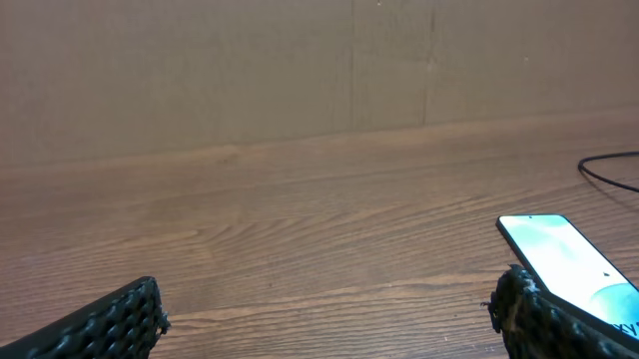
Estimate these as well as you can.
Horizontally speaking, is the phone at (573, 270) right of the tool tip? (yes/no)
Yes
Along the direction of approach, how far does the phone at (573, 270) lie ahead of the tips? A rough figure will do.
0.16 m
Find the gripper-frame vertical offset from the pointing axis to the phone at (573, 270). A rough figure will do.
0.13 m down
